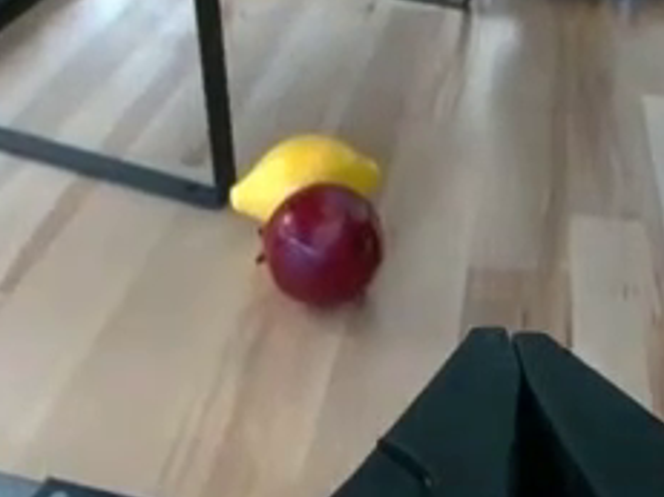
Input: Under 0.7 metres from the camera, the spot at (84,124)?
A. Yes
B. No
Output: A. Yes
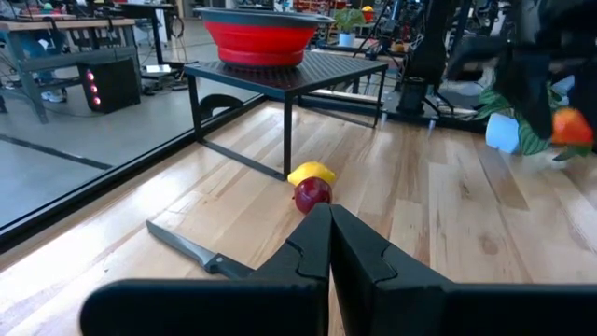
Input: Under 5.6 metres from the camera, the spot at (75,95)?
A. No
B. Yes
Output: B. Yes
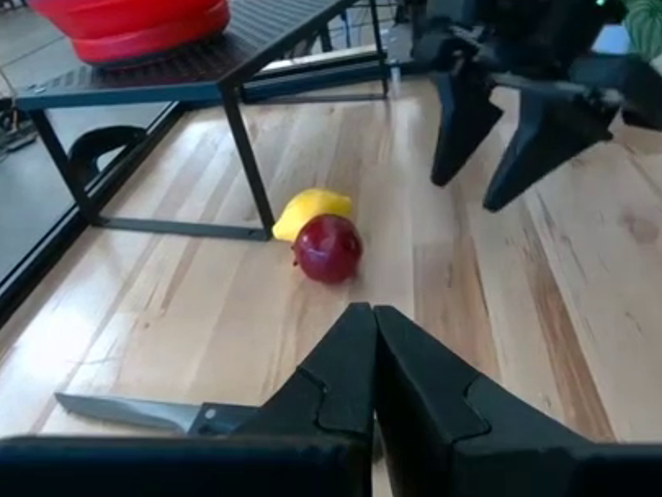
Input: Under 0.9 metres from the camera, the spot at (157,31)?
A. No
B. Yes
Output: B. Yes
